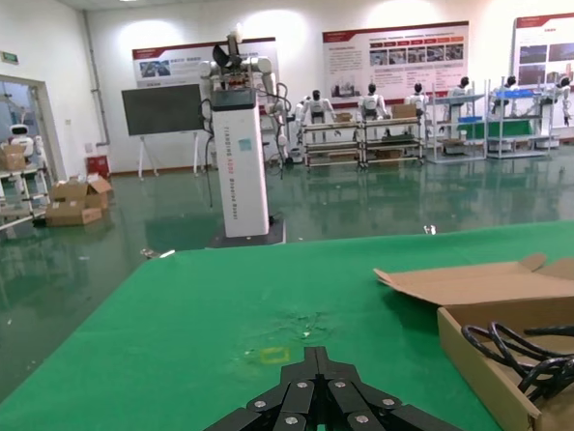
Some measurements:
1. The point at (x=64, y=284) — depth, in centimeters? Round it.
~281 cm.
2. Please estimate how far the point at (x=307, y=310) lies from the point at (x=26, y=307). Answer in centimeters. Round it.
~264 cm.
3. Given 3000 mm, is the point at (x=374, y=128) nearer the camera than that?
Nope.
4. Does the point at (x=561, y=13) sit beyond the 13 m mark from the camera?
Nope.
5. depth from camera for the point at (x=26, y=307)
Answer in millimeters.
~2516 mm.
